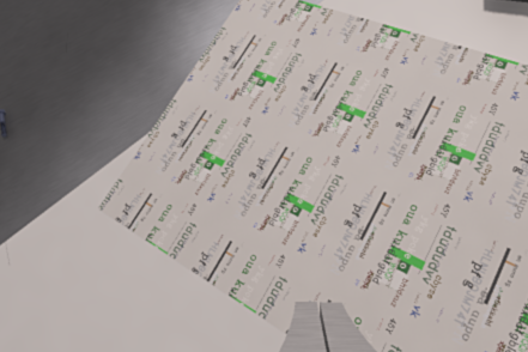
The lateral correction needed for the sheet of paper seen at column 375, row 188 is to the right.
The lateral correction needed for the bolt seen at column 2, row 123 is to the left.
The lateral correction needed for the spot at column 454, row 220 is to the right.
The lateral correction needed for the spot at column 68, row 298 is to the left.
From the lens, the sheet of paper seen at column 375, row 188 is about 26.5 cm away.
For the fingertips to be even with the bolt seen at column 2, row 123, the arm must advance 22.6 cm.
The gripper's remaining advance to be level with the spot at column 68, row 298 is 14.6 cm.
